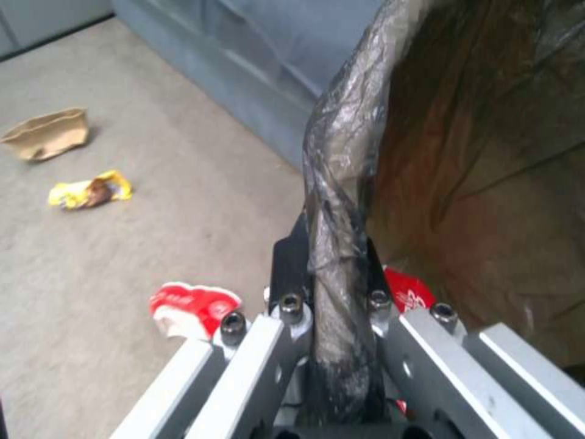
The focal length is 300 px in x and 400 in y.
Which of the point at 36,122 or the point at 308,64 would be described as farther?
the point at 36,122

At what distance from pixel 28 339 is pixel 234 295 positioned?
39.6cm

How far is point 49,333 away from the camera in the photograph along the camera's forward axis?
570 mm

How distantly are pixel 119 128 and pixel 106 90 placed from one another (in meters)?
0.229

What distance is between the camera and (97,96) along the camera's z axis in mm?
1055

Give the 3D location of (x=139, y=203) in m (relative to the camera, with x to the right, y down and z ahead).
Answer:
(-0.385, -0.035, 0.756)

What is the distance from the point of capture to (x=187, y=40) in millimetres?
923

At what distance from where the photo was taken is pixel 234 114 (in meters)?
0.937

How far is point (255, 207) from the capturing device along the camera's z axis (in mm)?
747

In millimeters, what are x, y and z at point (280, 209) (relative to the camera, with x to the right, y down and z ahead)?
(-24, -24, 739)

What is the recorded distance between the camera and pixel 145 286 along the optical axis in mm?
623

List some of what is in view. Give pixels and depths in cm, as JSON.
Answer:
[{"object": "tan paper bag", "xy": [46, 132], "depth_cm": 86.4}, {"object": "yellow wrapper", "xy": [89, 189], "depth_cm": 73.1}, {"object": "crushed red-and-white cup", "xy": [191, 306], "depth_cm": 55.9}]

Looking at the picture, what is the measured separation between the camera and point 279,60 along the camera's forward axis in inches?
23.25

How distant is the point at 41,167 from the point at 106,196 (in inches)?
10.88

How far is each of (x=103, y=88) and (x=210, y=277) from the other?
819 millimetres

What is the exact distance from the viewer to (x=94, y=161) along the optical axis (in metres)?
0.857

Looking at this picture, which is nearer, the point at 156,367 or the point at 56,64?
the point at 156,367

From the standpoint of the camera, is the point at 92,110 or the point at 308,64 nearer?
the point at 308,64
